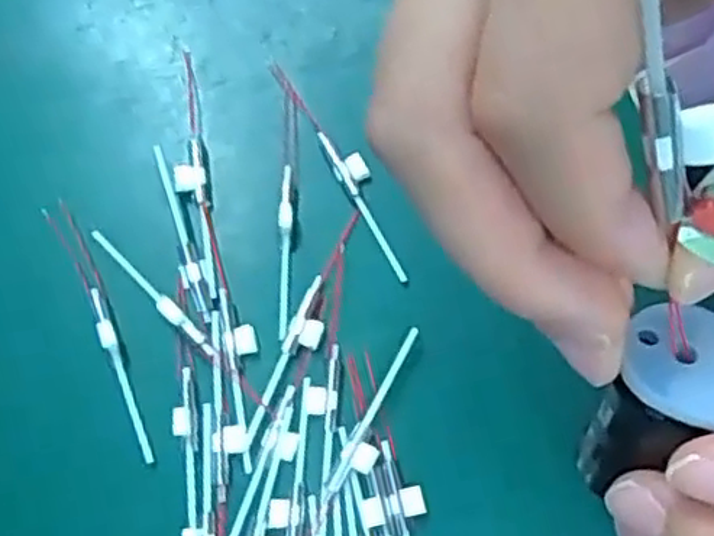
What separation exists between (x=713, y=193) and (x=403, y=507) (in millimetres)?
174

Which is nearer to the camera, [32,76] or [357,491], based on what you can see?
[357,491]

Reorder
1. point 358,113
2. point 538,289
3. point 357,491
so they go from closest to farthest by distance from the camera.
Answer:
point 538,289 → point 357,491 → point 358,113

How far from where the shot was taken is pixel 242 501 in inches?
10.90

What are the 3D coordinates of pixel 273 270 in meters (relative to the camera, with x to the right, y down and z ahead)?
(-0.028, 0.001, 0.300)

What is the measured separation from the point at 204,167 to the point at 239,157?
0.50 inches

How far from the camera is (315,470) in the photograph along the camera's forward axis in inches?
10.91

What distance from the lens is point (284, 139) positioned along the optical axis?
0.310m

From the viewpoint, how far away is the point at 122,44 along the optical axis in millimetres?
328

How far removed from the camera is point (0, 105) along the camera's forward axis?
1.071 feet

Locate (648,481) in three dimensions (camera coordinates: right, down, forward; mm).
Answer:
(52, 38, 154)

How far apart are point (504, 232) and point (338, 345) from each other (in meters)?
0.167

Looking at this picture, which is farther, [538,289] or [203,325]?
[203,325]

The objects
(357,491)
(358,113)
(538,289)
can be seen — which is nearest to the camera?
(538,289)

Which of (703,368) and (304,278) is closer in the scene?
(703,368)

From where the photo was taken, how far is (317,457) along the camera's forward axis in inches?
10.96

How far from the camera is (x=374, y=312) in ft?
0.959

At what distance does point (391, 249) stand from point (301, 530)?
9.5 cm

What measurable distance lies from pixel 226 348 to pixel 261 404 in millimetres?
23

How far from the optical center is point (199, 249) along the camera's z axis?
0.301m

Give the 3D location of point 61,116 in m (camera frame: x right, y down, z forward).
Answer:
(-0.105, -0.054, 0.325)

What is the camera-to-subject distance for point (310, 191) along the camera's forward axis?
0.305 meters

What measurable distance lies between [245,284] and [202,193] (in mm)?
35
